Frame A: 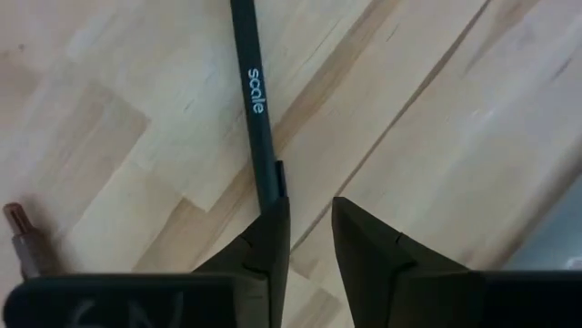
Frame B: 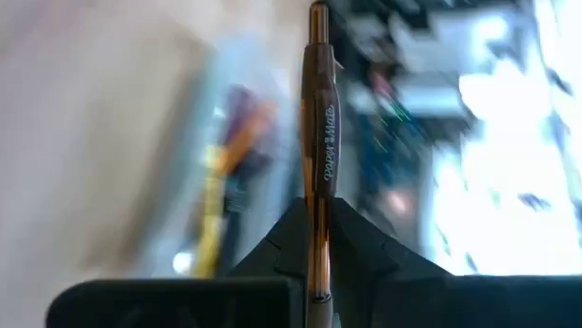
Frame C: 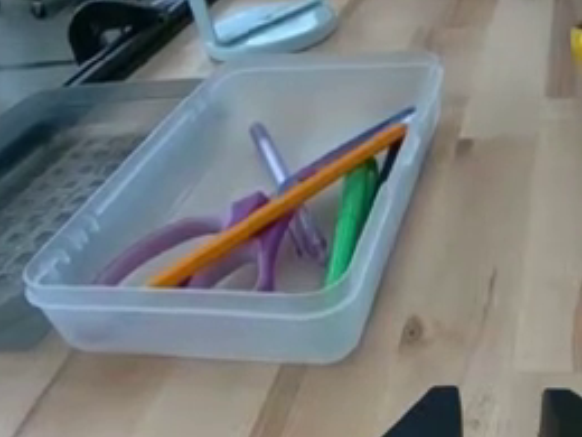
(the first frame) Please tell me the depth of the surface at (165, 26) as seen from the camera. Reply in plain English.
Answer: The surface at (165, 26) lies at roughly 121 millimeters from the camera.
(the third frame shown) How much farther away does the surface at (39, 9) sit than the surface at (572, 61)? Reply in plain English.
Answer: The camera's distance to the surface at (39, 9) is greater than its distance to the surface at (572, 61) by 3565 millimeters.
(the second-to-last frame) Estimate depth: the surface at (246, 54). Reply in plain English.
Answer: In camera coordinates, the surface at (246, 54) has a depth of 308 millimeters.
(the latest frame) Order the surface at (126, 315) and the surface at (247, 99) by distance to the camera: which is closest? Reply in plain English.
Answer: For the surface at (126, 315) versus the surface at (247, 99), closer to the camera is the surface at (126, 315).
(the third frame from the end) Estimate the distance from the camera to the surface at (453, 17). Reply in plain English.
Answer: The range from the camera to the surface at (453, 17) is 140 millimeters.
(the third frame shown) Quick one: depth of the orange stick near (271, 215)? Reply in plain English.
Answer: The depth of the orange stick near (271, 215) is 319 millimeters.
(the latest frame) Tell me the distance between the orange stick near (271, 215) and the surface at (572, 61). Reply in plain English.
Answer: In the real scene, the orange stick near (271, 215) and the surface at (572, 61) are separated by 238 millimeters, point to point.
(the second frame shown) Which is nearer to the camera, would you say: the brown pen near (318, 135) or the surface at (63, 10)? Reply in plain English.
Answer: Of the brown pen near (318, 135) and the surface at (63, 10), nearest the camera position is the brown pen near (318, 135).
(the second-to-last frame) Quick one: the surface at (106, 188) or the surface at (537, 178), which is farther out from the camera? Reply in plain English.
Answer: Between the surface at (106, 188) and the surface at (537, 178), the one that lies farther from the camera is the surface at (537, 178).
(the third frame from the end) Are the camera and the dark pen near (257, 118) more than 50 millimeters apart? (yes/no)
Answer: yes
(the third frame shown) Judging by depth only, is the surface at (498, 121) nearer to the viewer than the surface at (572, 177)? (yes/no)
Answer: no
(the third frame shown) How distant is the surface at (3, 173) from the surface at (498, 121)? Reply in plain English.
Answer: Measured point to point, the surface at (498, 121) and the surface at (3, 173) are 287 millimeters apart.
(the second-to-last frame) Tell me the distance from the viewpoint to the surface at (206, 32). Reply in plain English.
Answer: From the lens, the surface at (206, 32) is about 240 millimeters away.
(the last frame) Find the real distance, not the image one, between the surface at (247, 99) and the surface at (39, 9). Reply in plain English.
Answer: Between the surface at (247, 99) and the surface at (39, 9), the distance is 3877 millimeters.
